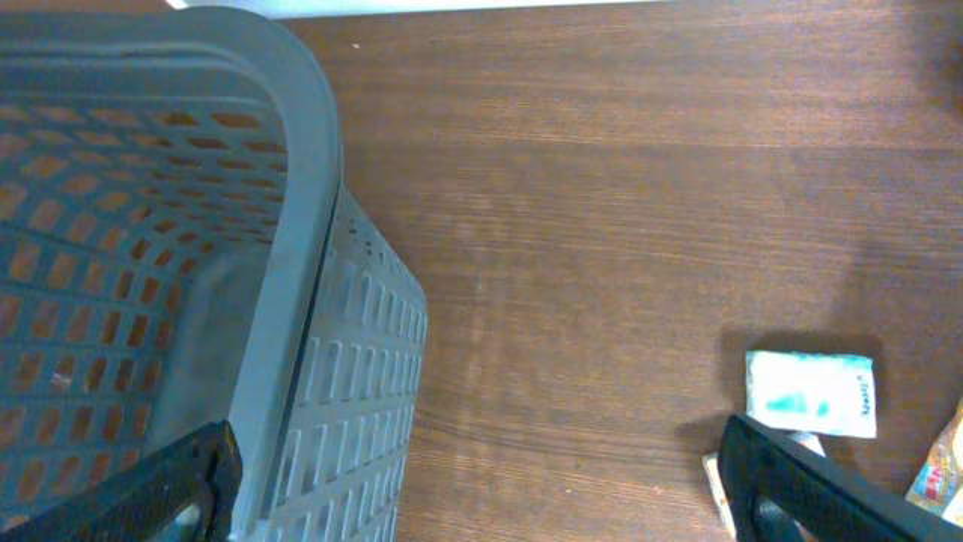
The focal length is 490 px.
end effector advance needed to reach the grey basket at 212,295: 31.3 centimetres.
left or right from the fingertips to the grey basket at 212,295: Left.
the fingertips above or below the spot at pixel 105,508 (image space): Above.
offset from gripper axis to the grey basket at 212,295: Left by 24.4 centimetres, down by 14.1 centimetres.
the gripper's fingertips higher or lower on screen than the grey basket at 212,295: Lower.
